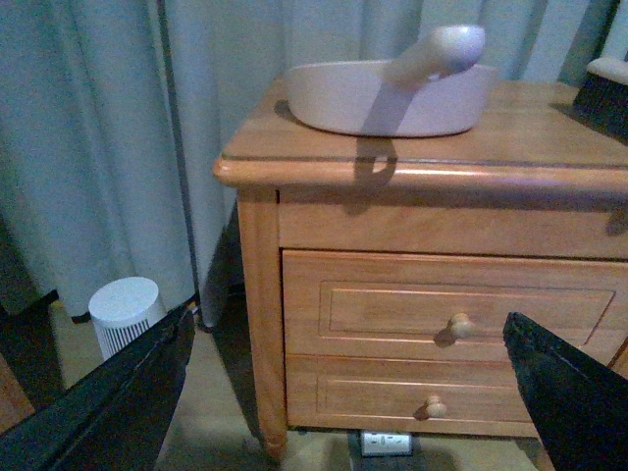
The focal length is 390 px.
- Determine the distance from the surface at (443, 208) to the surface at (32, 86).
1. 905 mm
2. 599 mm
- 2
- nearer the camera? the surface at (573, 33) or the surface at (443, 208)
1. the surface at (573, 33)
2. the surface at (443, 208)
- 2
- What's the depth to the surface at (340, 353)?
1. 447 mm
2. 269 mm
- 1
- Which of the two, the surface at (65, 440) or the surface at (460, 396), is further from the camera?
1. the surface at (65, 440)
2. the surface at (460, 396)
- 2
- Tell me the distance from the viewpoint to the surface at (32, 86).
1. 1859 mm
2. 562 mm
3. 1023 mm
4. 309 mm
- 2
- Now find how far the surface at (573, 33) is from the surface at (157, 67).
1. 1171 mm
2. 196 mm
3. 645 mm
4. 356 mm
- 3
